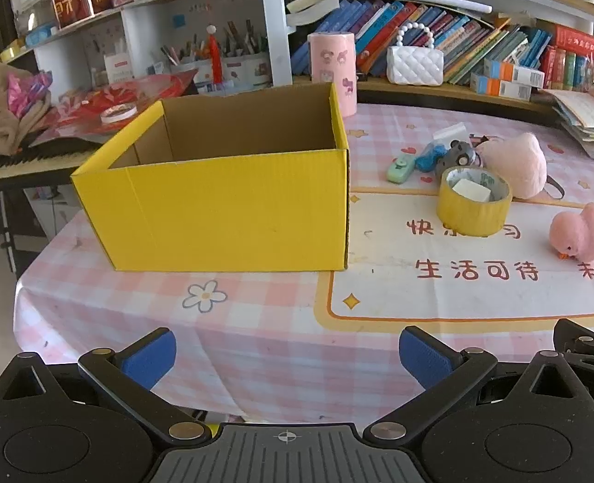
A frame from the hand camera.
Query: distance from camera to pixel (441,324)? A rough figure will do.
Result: approximately 26 cm
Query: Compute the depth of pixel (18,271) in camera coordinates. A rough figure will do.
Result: approximately 102 cm
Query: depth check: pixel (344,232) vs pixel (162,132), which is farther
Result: pixel (162,132)
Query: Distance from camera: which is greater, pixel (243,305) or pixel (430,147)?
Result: pixel (430,147)
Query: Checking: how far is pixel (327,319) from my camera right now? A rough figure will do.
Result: approximately 27 cm
